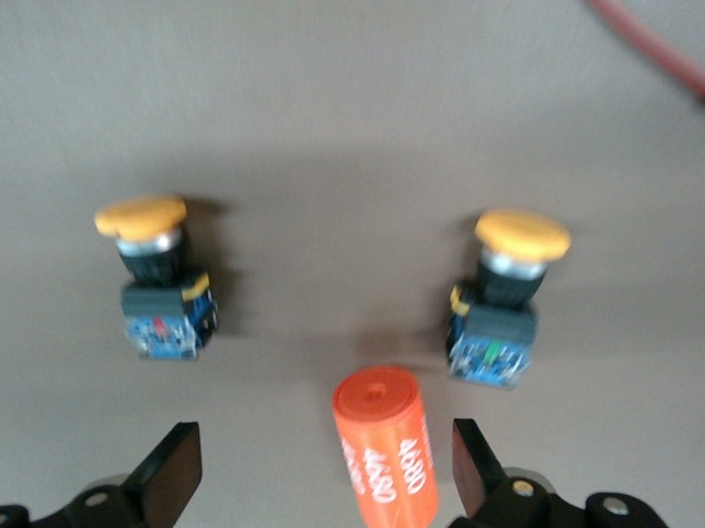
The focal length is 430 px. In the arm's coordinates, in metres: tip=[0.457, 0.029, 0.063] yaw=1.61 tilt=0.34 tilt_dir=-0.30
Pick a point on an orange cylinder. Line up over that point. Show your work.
Orange cylinder: pixel (378, 406)
Spot straight below the gripper: (352, 329)
Gap right in the picture ~ 0.016 m
Gap up in the picture ~ -0.024 m
Picture right, in the arm's axes = (cos(yaw), sin(yaw)) = (cos(1.61), sin(1.61)) = (-0.039, 0.999)
Picture up, in the arm's axes = (-sin(yaw), cos(yaw)) = (-0.999, -0.039)
Move = gap right * picture right + gap up * picture up = 0.016 * (-0.039, 0.999) + (-0.024) * (-0.999, -0.039) = (0.023, 0.017) m
New position = tip + move = (0.457, 0.029) + (0.023, 0.017) = (0.480, 0.046) m
Length of the move = sqrt(0.023**2 + 0.017**2) = 0.029 m
Lined up before the move (within 0.02 m)? 0.029 >= 0.02, so no
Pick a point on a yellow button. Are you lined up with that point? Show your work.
Yellow button: pixel (530, 237)
Spot straight below the gripper: (352, 329)
Gap right in the picture ~ 0.079 m
Gap up in the picture ~ 0.063 m
Picture right, in the arm's axes = (cos(yaw), sin(yaw)) = (cos(1.61), sin(1.61)) = (-0.039, 0.999)
Picture up, in the arm's axes = (-sin(yaw), cos(yaw)) = (-0.999, -0.039)
Move = gap right * picture right + gap up * picture up = 0.079 * (-0.039, 0.999) + 0.063 * (-0.999, -0.039) = (-0.066, 0.076) m
New position = tip + move = (0.457, 0.029) + (-0.066, 0.076) = (0.391, 0.105) m
Length of the move = sqrt((-0.066)**2 + 0.076**2) = 0.101 m
Lined up (within 0.02 m)? 0.101 >= 0.02, so no
